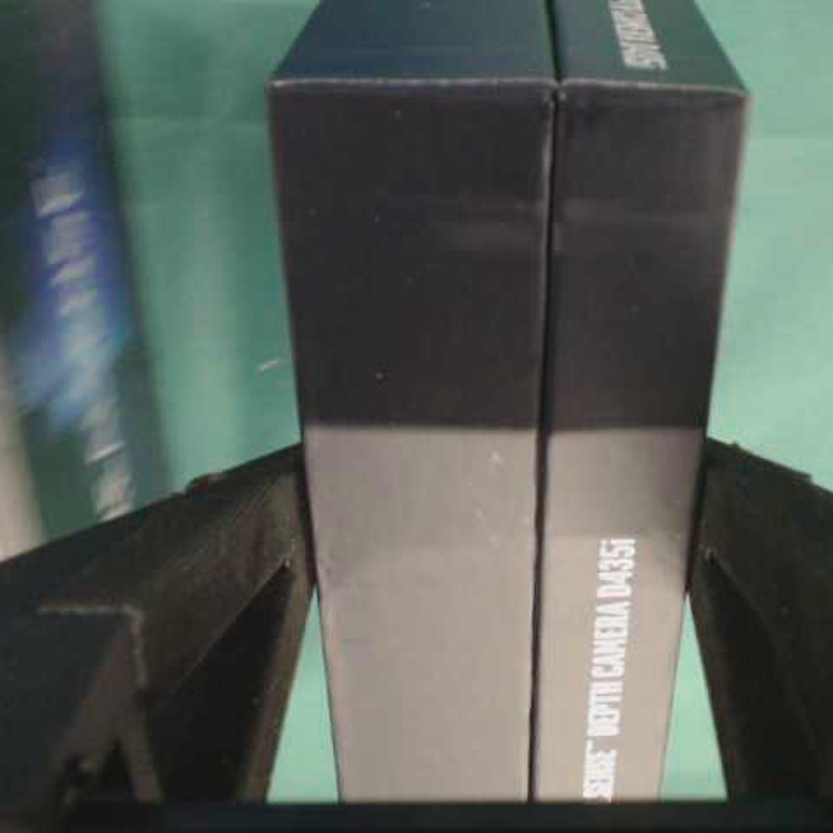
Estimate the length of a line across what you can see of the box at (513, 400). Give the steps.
Real span ≈ 4.7 cm
Endpoints: (299, 400), (708, 400)
Apparent span = 708 − 299 = 409 px
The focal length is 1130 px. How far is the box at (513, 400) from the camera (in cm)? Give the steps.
Depth = focal length × real span ÷ apparent span = 1130 × 4.7 ÷ 409 = 13.0 cm
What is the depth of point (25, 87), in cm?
20.1
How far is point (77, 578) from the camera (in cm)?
9.9
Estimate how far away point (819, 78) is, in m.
0.257
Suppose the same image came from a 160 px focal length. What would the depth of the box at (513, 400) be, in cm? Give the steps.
Depth = focal length × real span ÷ apparent span = 160 × 4.7 ÷ 409 = 1.8 cm
